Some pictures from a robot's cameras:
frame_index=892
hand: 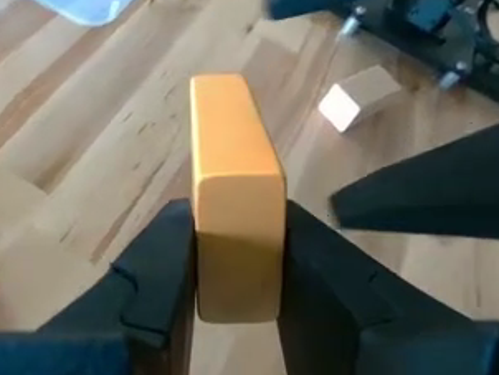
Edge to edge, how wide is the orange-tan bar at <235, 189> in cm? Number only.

1.6

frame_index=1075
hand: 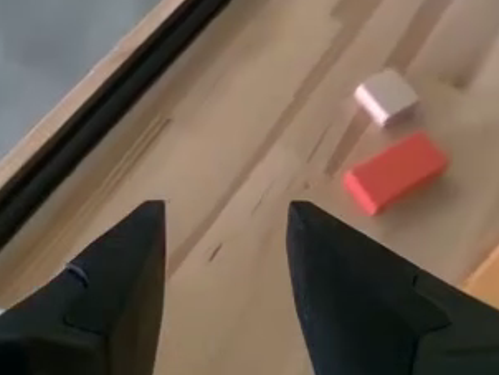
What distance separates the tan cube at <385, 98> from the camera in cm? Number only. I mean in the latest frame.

36.3

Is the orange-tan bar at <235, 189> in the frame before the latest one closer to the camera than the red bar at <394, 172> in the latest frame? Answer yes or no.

yes

